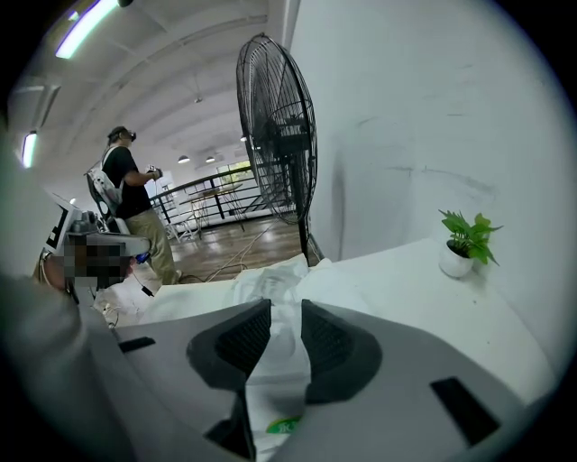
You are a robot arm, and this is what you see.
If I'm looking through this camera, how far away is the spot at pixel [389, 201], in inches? 14 inches
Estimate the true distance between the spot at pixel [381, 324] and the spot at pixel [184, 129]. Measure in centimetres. 477 centimetres
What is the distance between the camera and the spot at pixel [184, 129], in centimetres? 261 centimetres
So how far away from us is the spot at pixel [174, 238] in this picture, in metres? 2.36 metres
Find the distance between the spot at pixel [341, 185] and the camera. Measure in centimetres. 64 centimetres
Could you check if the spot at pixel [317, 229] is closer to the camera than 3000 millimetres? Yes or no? yes
